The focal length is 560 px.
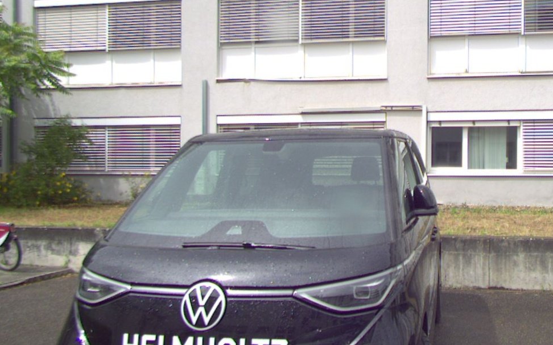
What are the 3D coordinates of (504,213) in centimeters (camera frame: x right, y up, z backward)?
(440, -77, -1038)

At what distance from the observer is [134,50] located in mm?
15349

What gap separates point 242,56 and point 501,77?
6.33m

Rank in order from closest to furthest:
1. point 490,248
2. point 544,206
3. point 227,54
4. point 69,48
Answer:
1. point 490,248
2. point 544,206
3. point 227,54
4. point 69,48

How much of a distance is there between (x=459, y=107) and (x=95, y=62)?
31.2 ft

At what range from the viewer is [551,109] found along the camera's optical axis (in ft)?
39.1

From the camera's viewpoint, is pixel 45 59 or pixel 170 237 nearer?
pixel 170 237

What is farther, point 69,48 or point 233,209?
point 69,48

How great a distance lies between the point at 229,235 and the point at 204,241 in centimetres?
14

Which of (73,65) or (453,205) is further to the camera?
(73,65)

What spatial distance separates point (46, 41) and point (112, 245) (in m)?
14.3

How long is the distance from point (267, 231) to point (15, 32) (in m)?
12.5

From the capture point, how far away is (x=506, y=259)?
7121 millimetres

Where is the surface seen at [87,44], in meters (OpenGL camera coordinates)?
(-4.86, 3.23, -15.70)

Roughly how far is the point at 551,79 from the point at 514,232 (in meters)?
5.89

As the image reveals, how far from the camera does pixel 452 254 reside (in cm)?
735

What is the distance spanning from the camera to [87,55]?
1583cm

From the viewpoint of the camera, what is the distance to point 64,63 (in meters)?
13.1

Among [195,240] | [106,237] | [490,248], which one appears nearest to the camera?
[195,240]

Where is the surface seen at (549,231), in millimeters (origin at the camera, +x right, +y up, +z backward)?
(3801, -798, -7421)

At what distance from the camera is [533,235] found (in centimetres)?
712

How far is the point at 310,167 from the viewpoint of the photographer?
573 centimetres

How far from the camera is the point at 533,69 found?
1213 centimetres
